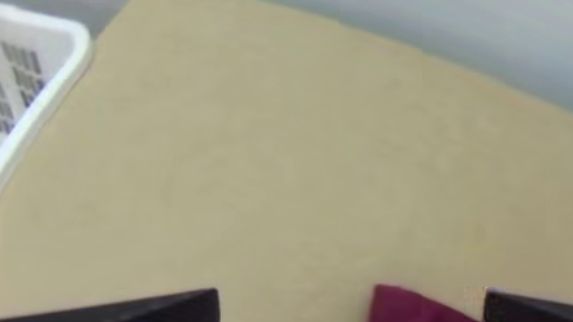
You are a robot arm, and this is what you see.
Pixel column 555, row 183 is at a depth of 15.3 inches.
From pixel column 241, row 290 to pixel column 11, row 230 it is 7.7 inches.
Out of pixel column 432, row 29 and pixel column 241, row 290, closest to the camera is pixel column 241, row 290.
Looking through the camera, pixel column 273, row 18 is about 18.5 inches away.
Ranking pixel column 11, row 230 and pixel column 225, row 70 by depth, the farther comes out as pixel column 225, row 70.
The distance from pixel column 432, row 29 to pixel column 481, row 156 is 6.4 inches.
